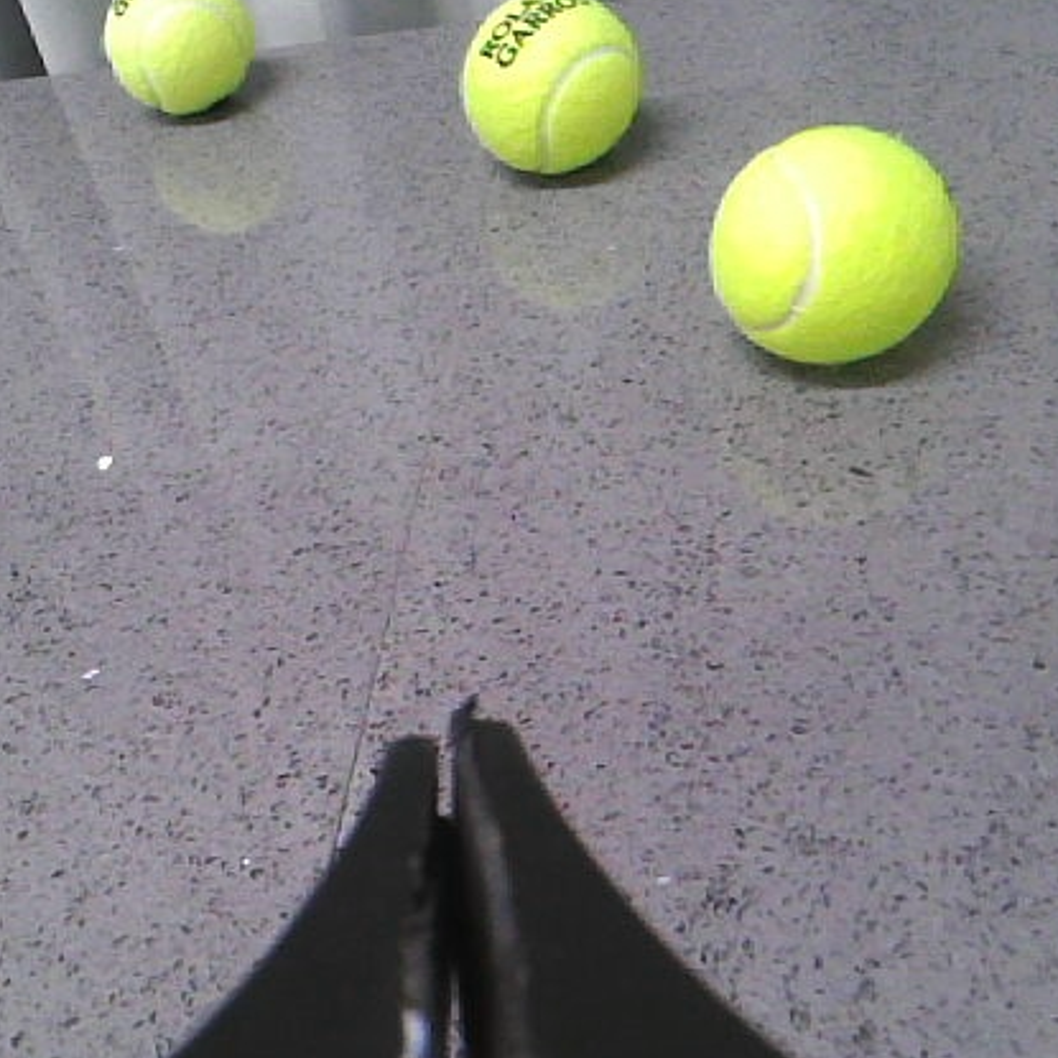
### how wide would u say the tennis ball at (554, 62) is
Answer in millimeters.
Approximately 65 mm

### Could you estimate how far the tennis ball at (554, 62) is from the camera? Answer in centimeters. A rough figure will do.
Approximately 45 cm

